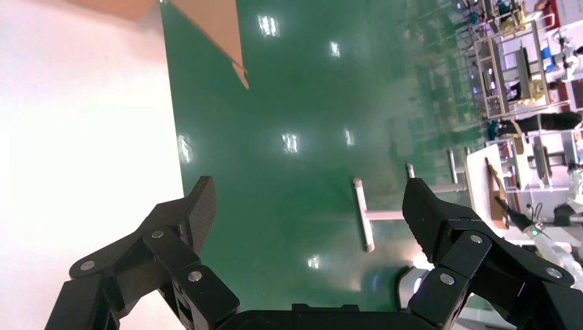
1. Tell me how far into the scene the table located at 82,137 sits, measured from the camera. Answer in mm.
265mm
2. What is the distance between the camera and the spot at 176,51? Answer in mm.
366mm
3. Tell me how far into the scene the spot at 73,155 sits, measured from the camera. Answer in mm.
259mm
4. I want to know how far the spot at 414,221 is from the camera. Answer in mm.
143mm
